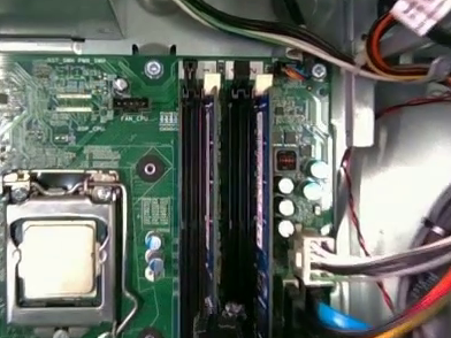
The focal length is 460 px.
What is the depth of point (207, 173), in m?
0.20
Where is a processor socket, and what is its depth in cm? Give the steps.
Position in the image: (56, 268)
Edge pixels: (57, 221), (57, 299)
Size in pixels = 299 - 221 = 78 px
Real size ~ 3.3 cm
Depth = focal length * real size / size in pixels = 460 * 3.3 / 78 = 19.5 cm
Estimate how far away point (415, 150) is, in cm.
22.2
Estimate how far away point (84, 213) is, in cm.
19.3
